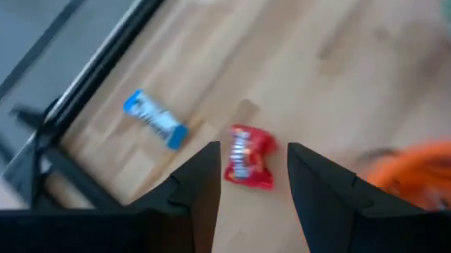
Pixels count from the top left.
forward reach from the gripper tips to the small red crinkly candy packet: 170 mm
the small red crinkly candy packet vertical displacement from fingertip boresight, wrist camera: 98 mm down
